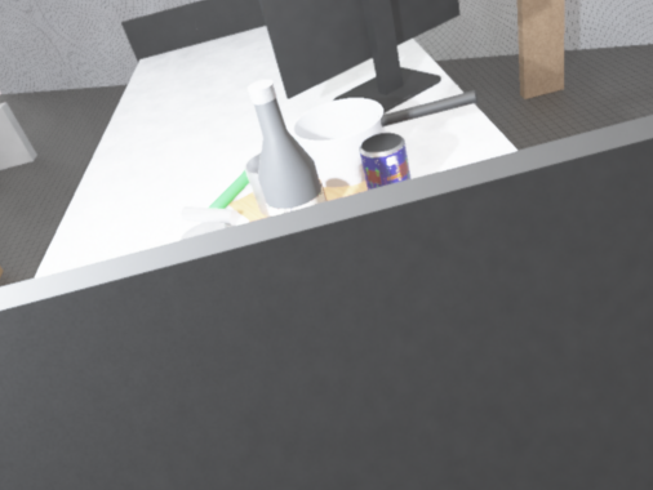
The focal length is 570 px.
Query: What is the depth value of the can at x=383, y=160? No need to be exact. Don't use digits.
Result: eighty-six centimetres
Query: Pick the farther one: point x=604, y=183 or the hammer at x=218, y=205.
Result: the hammer at x=218, y=205
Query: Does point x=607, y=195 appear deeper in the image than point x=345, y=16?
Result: nope
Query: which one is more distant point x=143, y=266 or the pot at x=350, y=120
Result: the pot at x=350, y=120
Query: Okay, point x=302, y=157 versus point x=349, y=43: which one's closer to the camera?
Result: point x=302, y=157
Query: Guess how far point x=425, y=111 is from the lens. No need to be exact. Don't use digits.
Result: ninety-six centimetres
